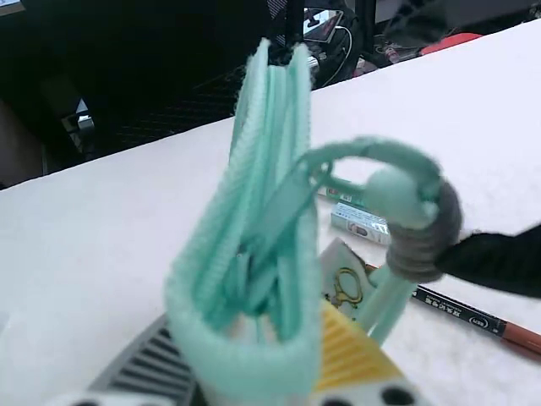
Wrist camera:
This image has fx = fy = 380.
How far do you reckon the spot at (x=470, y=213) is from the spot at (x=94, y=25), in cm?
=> Approx. 68.9cm
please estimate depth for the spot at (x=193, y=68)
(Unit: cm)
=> Approx. 80.5cm
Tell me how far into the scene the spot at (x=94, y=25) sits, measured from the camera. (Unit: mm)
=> Approx. 688mm
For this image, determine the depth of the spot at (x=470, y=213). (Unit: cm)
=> Approx. 33.3cm
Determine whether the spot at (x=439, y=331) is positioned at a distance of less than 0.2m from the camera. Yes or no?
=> No
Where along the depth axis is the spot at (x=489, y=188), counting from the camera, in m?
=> Approx. 0.349m
